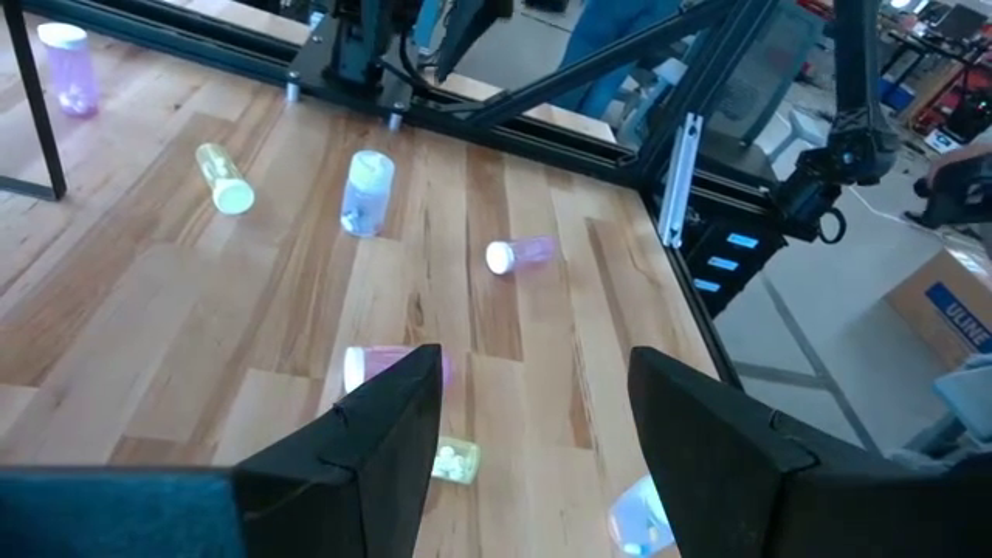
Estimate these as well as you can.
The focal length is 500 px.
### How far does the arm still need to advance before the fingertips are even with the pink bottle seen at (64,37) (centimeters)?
29.6 cm.

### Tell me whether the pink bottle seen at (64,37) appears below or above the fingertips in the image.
Above.

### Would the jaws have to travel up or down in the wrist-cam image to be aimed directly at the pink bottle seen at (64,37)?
Up.

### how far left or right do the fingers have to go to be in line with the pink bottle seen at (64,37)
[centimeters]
32.2 cm to the left.

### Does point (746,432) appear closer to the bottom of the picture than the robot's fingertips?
Yes.

